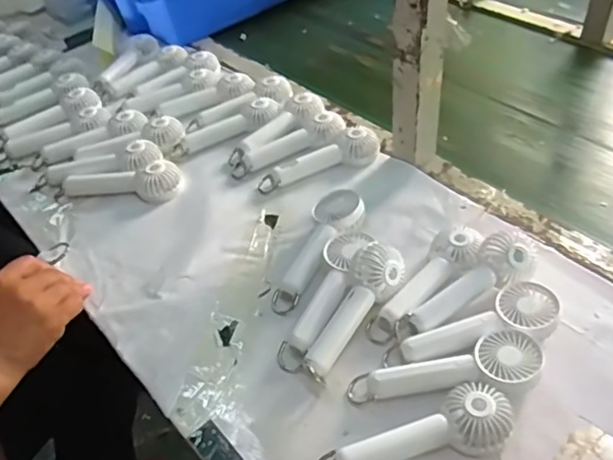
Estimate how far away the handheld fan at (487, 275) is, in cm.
56.5
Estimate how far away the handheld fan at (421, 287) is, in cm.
57.4
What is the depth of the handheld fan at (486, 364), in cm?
49.5
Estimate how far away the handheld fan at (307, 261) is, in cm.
61.8
